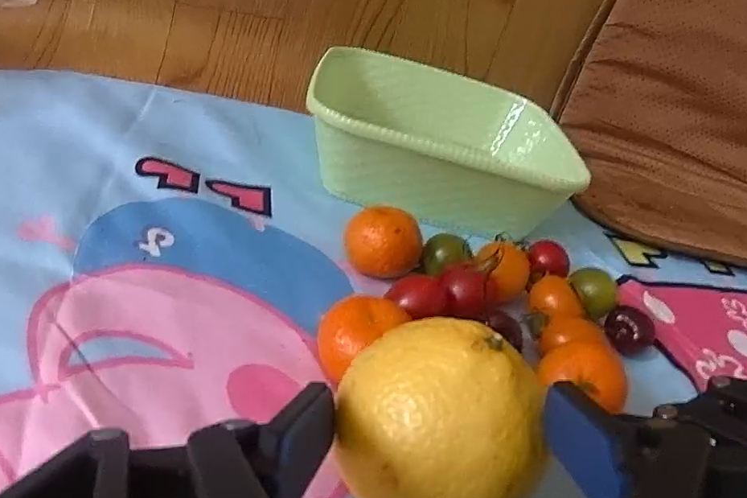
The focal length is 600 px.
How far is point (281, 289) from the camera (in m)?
0.257
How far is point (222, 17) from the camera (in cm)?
41.1
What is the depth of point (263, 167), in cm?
33.4
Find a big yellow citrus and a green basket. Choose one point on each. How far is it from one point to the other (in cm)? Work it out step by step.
Big yellow citrus: pixel (441, 423), depth ≈ 13.1 cm
Green basket: pixel (443, 154), depth ≈ 30.6 cm
Difference in the image plane ≈ 9.0 cm
Depth difference = 30.6 - 13.1 = 17.5 cm
Straight-line distance = √(difference in the image plane² + depth difference²) = √(9.0² + 17.5²) = 19.7 cm
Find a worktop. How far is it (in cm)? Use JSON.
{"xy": [32, 186], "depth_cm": 24.5}
